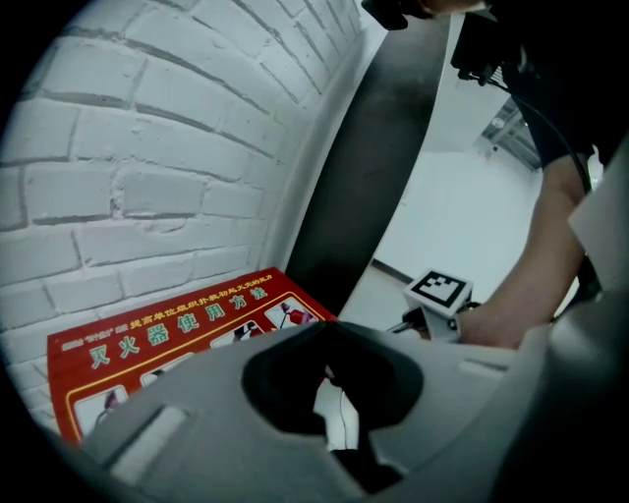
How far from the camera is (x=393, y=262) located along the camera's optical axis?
102.02 inches

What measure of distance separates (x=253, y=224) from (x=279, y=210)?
0.070 metres

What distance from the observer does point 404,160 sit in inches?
10.00

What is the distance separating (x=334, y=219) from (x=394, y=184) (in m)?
0.152

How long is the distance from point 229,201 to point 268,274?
0.145 m

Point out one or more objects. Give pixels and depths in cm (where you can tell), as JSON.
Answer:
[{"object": "brick wall", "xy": [148, 148]}, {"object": "label", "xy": [188, 333], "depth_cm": 11.6}]

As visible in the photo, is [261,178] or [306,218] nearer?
[261,178]

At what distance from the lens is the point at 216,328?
0.138m

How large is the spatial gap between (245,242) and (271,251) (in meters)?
0.082

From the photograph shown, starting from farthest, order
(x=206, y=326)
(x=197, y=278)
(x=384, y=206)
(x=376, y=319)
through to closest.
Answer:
(x=376, y=319)
(x=384, y=206)
(x=197, y=278)
(x=206, y=326)

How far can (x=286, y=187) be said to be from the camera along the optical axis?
0.311 metres

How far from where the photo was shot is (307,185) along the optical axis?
0.342m

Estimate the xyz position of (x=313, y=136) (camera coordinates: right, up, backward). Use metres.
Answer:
(-0.008, 0.255, -0.279)

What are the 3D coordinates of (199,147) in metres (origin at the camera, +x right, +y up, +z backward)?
(-0.153, 0.135, -0.139)

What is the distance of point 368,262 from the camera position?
32.1 cm

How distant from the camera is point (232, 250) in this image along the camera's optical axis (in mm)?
278

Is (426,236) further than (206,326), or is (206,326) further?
(426,236)

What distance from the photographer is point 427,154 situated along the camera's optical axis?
203.3cm
